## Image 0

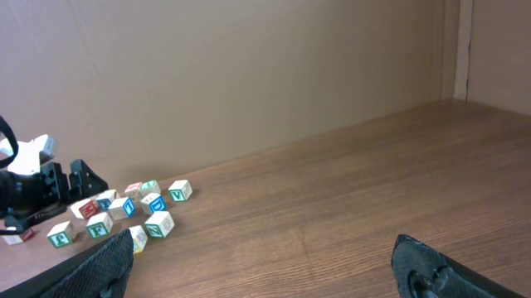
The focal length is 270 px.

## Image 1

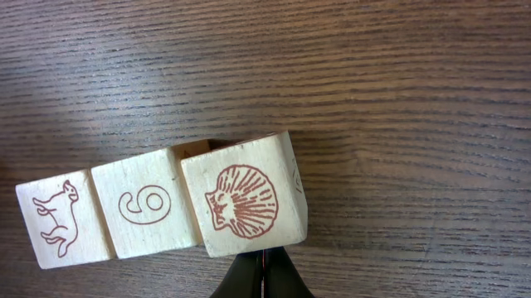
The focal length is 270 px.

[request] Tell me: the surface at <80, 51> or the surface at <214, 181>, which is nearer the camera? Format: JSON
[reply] {"answer": "surface at <214, 181>"}
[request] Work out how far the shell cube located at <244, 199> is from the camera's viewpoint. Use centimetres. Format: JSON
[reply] {"answer_cm": 7.2}
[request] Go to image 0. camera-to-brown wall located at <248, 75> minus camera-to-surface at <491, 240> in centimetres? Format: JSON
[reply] {"answer_cm": 29.1}
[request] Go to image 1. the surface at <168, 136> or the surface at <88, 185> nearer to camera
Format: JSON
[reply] {"answer": "surface at <88, 185>"}
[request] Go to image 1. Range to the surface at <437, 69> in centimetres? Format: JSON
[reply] {"answer_cm": 8.8}
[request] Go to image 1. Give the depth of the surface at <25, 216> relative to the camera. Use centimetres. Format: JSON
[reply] {"answer_cm": 8.7}
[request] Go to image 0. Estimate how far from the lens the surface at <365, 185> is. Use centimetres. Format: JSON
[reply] {"answer_cm": 42.9}
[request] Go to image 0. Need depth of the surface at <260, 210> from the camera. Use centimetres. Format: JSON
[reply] {"answer_cm": 43.6}
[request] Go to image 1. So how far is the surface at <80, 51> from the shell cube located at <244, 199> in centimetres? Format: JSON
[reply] {"answer_cm": 9.6}
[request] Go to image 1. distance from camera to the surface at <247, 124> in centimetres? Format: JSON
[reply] {"answer_cm": 10.2}
